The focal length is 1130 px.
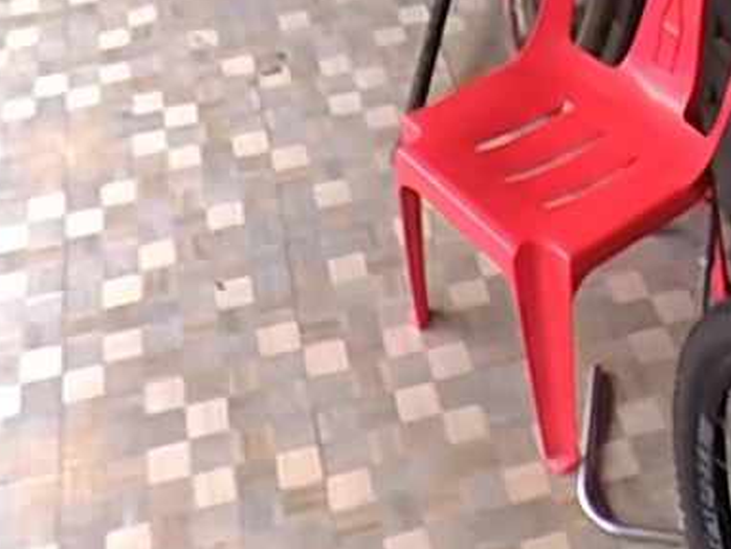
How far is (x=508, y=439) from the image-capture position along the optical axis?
1.75 m

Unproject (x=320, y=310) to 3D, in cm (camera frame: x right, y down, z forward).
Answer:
(-7.7, 6.5, 206.0)

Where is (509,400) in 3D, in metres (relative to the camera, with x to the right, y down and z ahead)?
(0.235, 0.206, 1.830)

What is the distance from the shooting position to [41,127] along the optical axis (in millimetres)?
2497

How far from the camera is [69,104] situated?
2.53 m

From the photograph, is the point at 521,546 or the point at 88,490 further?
the point at 88,490

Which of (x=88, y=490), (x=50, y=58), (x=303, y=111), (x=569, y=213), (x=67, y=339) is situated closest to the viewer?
(x=569, y=213)

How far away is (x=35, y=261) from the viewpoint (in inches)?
88.26

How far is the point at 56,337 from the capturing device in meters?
2.09

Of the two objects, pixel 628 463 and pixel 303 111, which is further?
pixel 303 111

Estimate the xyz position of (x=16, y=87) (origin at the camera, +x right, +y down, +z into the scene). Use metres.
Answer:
(-0.739, -0.402, 2.588)

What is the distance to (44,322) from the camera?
2.12 metres

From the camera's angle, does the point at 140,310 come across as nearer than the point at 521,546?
No

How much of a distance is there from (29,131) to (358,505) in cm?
120.0

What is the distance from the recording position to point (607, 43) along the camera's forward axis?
2.17 metres

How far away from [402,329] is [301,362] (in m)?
0.18

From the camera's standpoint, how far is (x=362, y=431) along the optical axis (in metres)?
1.86

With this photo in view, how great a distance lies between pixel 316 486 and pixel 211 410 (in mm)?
248

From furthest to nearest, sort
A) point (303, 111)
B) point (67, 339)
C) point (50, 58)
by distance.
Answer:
point (50, 58) → point (303, 111) → point (67, 339)

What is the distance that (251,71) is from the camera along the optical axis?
2.53m

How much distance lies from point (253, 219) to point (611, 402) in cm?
79.7

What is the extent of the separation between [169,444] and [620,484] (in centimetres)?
72.8

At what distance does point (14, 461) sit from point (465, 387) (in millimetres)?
729
